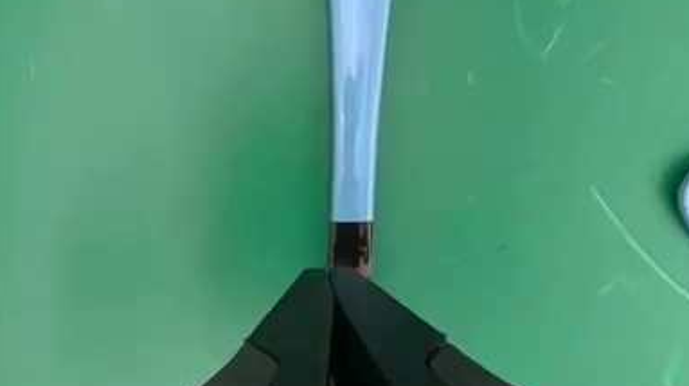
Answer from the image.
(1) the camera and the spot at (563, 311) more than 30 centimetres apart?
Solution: No.
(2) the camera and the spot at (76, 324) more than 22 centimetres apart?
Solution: No.
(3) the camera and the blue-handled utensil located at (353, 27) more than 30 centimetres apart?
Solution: No.
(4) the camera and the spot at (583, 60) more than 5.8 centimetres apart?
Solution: Yes.
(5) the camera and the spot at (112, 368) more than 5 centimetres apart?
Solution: Yes.
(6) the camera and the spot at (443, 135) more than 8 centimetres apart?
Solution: Yes.
